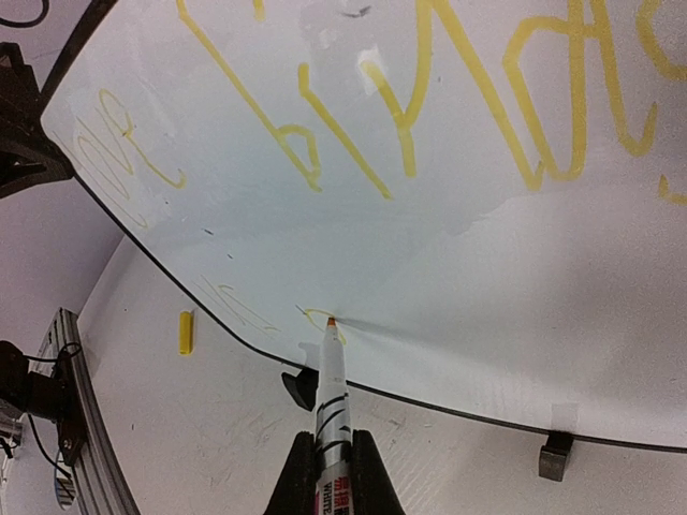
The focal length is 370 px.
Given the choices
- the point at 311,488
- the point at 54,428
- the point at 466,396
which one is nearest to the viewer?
the point at 311,488

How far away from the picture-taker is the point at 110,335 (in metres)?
0.444

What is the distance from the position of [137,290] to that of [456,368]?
0.441 m

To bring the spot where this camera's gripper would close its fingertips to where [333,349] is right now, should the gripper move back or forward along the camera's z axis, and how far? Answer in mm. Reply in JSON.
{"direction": "forward", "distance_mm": 29}

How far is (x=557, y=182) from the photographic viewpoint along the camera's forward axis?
0.053m

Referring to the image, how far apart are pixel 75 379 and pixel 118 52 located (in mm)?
534

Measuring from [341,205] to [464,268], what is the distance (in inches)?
1.27

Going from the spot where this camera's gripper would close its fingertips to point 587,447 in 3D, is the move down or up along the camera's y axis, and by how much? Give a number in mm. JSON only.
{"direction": "down", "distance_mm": 44}

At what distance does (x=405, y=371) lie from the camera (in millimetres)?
157

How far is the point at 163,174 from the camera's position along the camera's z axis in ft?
0.367

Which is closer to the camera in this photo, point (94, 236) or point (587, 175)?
point (587, 175)

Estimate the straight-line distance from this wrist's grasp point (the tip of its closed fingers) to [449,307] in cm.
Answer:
4.8

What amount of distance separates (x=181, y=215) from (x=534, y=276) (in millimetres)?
117

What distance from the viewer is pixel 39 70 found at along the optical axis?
1.261 ft

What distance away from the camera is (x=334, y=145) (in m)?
0.071

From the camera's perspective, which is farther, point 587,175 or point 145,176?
point 145,176

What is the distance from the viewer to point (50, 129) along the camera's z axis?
0.415ft

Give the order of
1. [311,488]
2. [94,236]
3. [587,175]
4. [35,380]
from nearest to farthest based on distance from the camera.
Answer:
[587,175], [311,488], [35,380], [94,236]

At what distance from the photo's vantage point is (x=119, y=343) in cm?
41.7

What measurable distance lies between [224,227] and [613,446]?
206 millimetres

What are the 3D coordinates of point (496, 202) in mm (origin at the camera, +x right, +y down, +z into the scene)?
(30, -10, 63)

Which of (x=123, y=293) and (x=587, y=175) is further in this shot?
(x=123, y=293)

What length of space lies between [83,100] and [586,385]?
0.193 meters

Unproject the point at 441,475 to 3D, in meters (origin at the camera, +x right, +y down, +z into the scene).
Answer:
(0.059, 0.120, 0.174)

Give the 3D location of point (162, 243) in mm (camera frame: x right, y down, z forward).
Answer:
(-84, -7, 167)

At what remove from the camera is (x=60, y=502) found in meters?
0.336

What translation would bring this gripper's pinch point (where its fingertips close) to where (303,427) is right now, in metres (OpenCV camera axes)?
(-0.024, 0.064, 0.139)
